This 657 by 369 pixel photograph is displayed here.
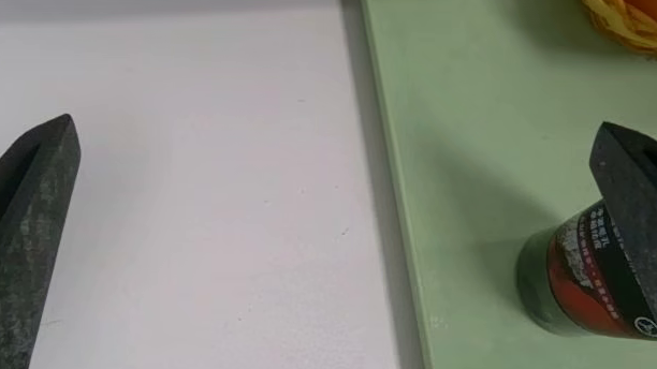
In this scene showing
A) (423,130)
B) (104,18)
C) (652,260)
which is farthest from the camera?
(423,130)

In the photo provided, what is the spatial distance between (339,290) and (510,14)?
0.16 metres

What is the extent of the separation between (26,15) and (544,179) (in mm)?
244

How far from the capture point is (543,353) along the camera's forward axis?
30.6 cm

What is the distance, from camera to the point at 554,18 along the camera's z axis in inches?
13.96

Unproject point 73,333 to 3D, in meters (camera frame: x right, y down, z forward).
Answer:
(-0.098, 0.057, 0.262)

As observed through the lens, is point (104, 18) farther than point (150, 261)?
Yes

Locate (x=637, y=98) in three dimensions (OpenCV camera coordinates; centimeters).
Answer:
(15.3, -4.3, 35.4)

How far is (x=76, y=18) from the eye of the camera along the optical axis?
0.965ft

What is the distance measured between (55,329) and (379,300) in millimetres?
131

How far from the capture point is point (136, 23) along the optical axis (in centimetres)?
30.1

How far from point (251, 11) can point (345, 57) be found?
0.158 ft

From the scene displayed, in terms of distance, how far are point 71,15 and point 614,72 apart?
26.3 centimetres

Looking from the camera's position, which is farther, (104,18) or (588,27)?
(588,27)

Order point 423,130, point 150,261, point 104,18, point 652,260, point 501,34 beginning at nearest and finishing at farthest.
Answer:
1. point 652,260
2. point 150,261
3. point 104,18
4. point 423,130
5. point 501,34

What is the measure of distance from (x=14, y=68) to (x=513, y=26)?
235mm

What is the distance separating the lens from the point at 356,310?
0.958 feet

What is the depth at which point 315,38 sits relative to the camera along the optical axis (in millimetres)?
320

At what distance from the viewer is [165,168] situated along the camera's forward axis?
287 mm

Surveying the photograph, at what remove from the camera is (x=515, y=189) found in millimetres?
323

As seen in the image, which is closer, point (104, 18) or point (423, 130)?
point (104, 18)

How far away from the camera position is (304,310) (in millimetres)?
286

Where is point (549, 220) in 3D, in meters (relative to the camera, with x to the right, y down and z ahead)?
(0.100, 0.016, 0.324)
